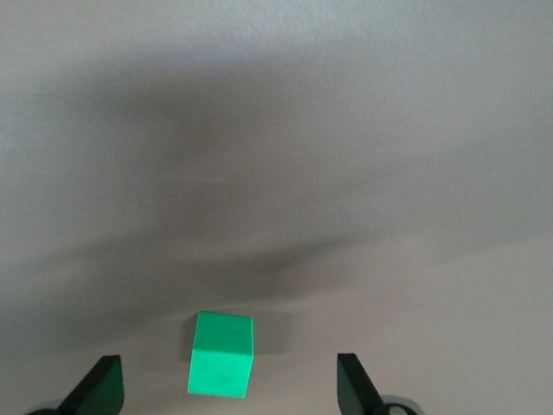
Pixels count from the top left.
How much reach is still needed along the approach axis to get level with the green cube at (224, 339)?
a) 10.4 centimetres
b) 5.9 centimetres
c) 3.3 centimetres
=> b
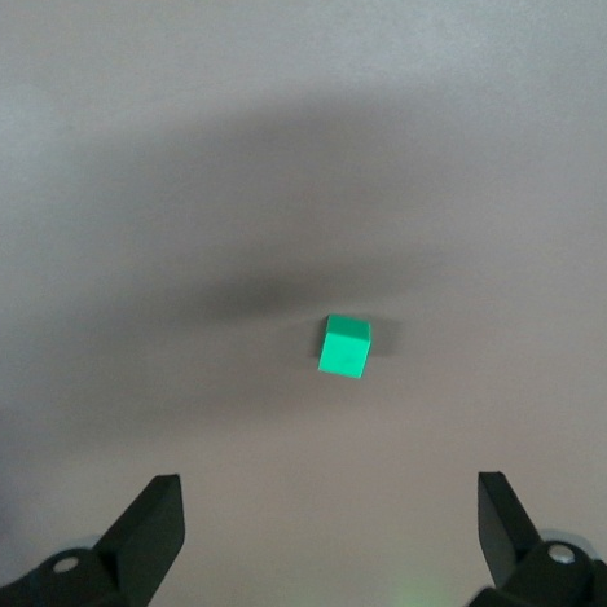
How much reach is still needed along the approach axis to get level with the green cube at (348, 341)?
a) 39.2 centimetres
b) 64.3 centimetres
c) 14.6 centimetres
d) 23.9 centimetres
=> d
